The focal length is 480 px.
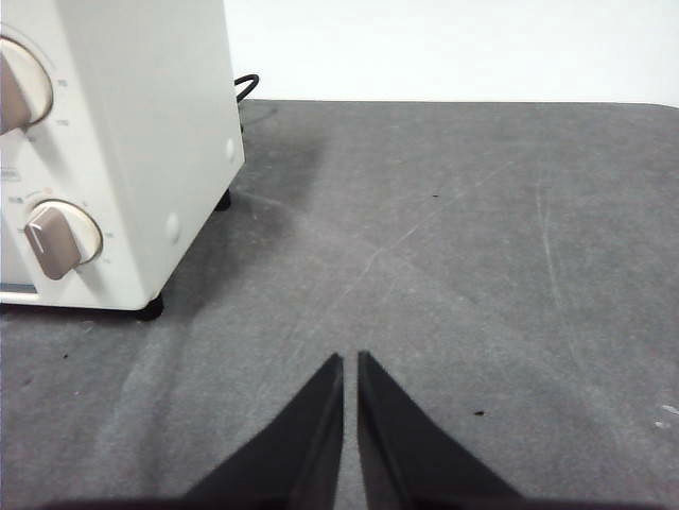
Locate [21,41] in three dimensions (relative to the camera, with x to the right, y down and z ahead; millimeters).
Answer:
(-130, -84, 190)

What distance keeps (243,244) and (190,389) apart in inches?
5.62

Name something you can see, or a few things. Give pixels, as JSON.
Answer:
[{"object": "black power cable", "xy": [245, 86]}]

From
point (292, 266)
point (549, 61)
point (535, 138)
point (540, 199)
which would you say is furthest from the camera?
point (549, 61)

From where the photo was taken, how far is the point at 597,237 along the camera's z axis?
1.274 feet

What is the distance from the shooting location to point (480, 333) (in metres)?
0.30

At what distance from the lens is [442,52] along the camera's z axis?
64.3 cm

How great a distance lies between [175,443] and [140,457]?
0.053ft

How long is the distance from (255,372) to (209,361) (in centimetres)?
2.9

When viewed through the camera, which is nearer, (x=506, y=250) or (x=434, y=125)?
(x=506, y=250)

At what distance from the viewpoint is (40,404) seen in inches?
9.89

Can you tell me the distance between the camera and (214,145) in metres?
0.35

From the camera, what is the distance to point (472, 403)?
25.3 cm

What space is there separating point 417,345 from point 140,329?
17.1cm

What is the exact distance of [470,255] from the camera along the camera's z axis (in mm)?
368

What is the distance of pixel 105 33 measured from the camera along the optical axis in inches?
8.35

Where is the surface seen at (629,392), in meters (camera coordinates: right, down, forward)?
(0.152, 0.075, 0.259)

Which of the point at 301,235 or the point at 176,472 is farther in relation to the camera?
the point at 301,235
